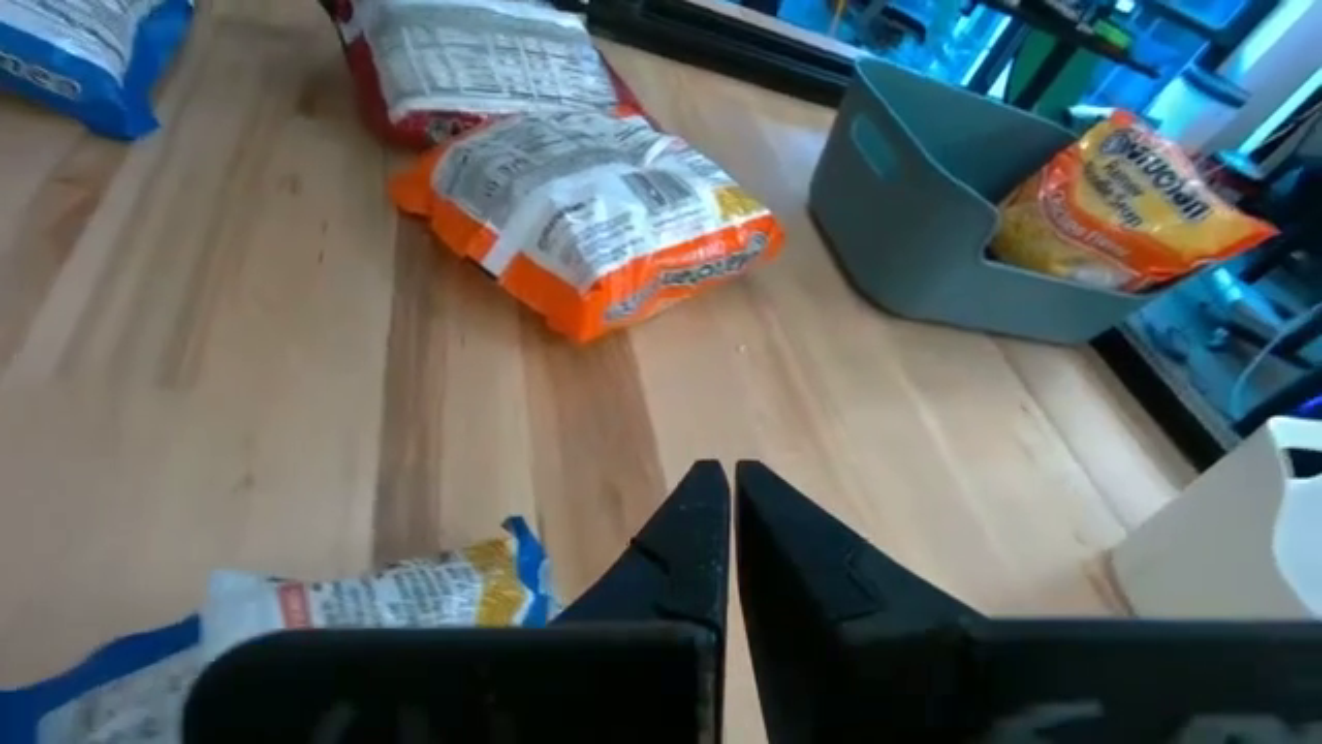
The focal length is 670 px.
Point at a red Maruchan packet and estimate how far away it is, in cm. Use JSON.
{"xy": [461, 63], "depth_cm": 28.7}
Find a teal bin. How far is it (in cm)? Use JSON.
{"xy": [889, 218], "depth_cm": 32.4}
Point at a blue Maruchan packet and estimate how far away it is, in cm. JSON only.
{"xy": [89, 50], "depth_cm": 21.8}
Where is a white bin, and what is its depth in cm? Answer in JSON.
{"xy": [1219, 559], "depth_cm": 23.5}
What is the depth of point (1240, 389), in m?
2.625
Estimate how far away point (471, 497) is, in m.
0.192
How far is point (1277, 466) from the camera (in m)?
0.223
